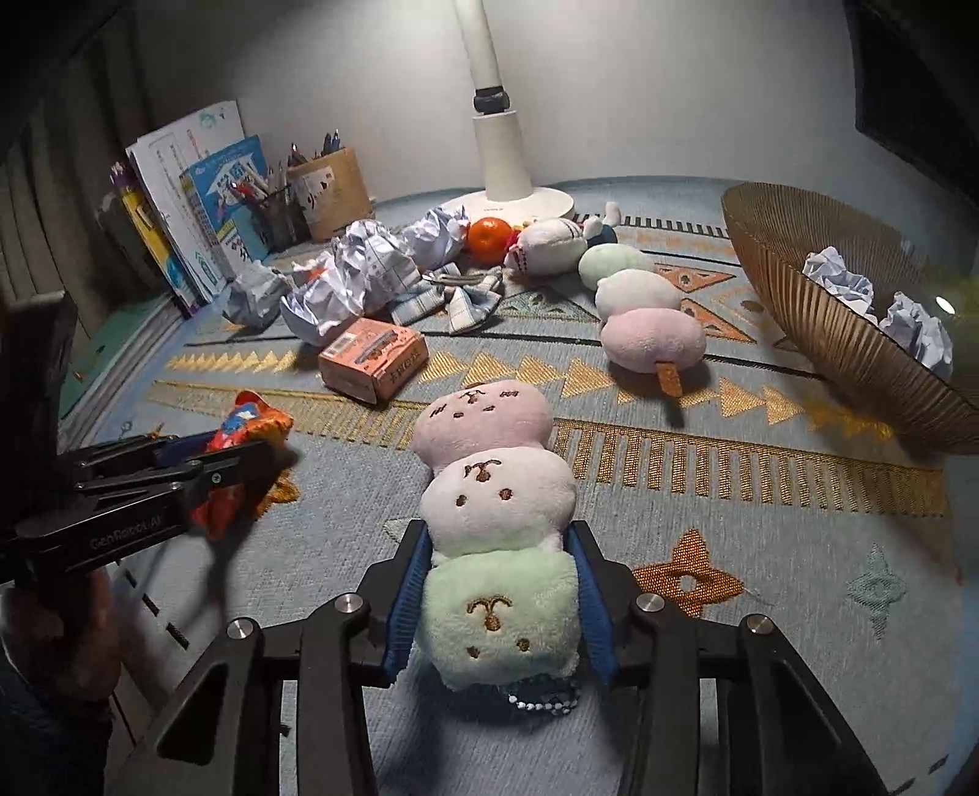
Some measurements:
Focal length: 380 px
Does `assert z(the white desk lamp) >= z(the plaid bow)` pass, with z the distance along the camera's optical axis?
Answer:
yes
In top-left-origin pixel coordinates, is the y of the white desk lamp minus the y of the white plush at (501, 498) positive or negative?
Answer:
negative
